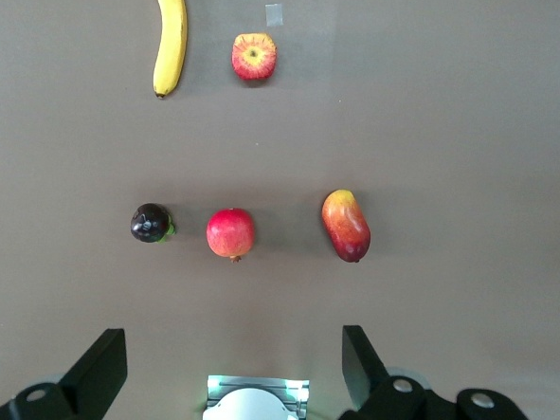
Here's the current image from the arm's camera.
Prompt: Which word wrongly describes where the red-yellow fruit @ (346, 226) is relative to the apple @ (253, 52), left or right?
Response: Left.

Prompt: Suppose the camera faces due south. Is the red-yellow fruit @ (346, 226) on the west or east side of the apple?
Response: West.

